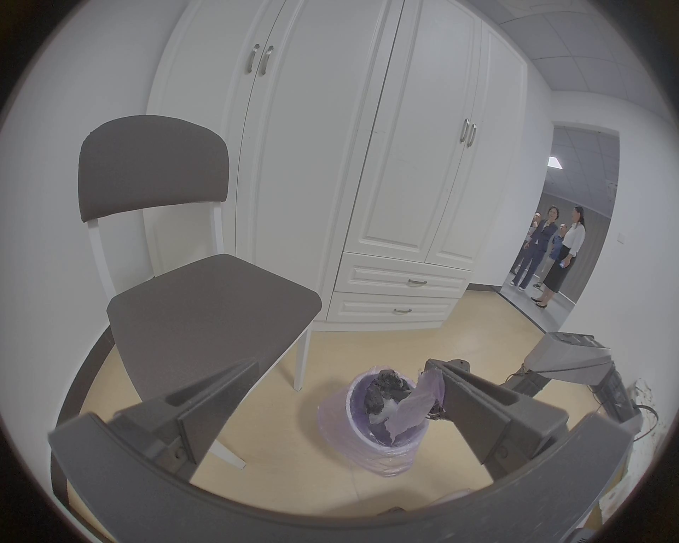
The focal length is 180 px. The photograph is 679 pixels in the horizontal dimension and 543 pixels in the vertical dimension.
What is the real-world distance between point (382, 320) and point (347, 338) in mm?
208

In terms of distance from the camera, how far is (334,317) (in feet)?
2.853

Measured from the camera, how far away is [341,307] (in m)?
0.846

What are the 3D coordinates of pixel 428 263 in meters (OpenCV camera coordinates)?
(0.422, -0.045, 0.814)

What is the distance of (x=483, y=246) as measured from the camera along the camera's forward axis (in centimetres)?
84.2

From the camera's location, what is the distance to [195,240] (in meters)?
0.556

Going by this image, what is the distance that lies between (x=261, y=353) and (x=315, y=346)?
23.67 inches

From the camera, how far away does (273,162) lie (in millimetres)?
503

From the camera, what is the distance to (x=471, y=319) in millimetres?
1297

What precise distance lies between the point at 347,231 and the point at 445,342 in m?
0.919

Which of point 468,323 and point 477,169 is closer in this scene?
point 477,169

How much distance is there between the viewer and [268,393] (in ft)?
1.850

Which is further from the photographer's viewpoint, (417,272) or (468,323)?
(468,323)

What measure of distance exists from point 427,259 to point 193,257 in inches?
39.02

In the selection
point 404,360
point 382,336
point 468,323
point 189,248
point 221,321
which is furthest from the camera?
point 468,323

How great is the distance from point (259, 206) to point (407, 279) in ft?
2.273

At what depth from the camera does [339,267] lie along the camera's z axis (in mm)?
736

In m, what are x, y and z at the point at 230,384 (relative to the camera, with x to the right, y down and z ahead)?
(-0.047, 0.049, 0.065)

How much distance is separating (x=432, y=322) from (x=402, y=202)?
789 mm

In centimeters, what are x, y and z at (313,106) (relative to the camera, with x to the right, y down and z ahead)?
(-7.9, -50.7, 43.8)

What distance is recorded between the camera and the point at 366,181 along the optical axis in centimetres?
59.0

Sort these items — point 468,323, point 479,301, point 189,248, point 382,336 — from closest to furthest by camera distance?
point 189,248, point 382,336, point 468,323, point 479,301

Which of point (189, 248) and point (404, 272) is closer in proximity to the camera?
point (189, 248)
